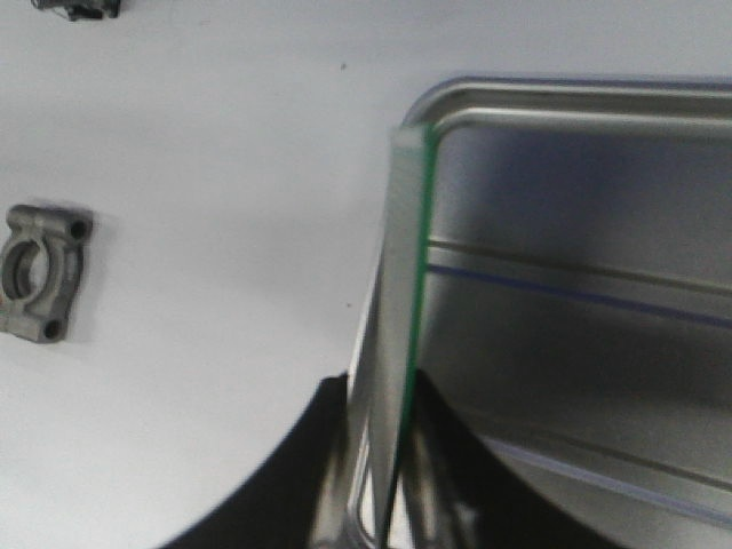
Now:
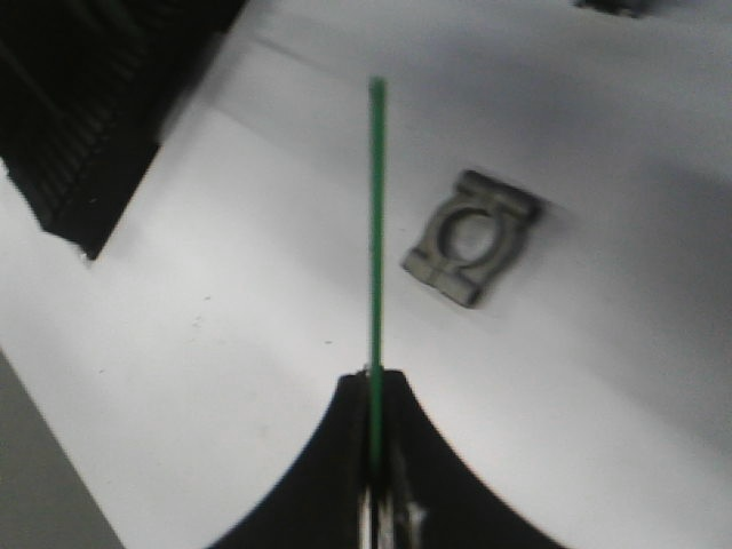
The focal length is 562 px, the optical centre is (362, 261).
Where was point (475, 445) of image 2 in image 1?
[91, 478]
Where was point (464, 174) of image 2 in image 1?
[12, 210]
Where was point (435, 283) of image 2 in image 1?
[7, 328]
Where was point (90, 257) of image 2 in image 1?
out of view
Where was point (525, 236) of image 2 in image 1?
[84, 252]
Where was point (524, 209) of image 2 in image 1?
[62, 229]
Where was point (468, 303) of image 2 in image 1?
[44, 337]
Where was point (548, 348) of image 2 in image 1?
[125, 355]
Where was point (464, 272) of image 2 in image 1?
[31, 308]
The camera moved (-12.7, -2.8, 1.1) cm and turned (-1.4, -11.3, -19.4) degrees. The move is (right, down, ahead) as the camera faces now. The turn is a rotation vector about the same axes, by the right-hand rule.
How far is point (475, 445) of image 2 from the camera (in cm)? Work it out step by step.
Same point in image 1: (91, 478)
Lens distortion: small
Corrected for the turn = (91, 478) rotated by (1.4, 11.3, 19.4) degrees = (169, 371)
Parallax in x = 169 - 475 = -306 px
Pixels from centre = 169 - 362 = -193 px
Depth = (focal length * move right - pixels from centre * move ahead) / parallax = (562 * (-12.7) - (-193) * 1.1) / (-306) = (-7137.4 - (-212.3)) / (-306) = -6925.1 / (-306) = 22.6 cm
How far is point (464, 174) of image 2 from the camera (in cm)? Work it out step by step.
Same point in image 1: (12, 210)
Lens distortion: small
Corrected for the turn = (12, 210) rotated by (1.4, 11.3, 19.4) degrees = (182, 115)
Parallax in x = 182 - 464 = -282 px
Pixels from centre = 182 - 362 = -180 px
Depth = (focal length * move right - pixels from centre * move ahead) / parallax = (562 * (-12.7) - (-180) * 1.1) / (-282) = (-7137.4 - (-198)) / (-282) = -6939.4 / (-282) = 24.6 cm
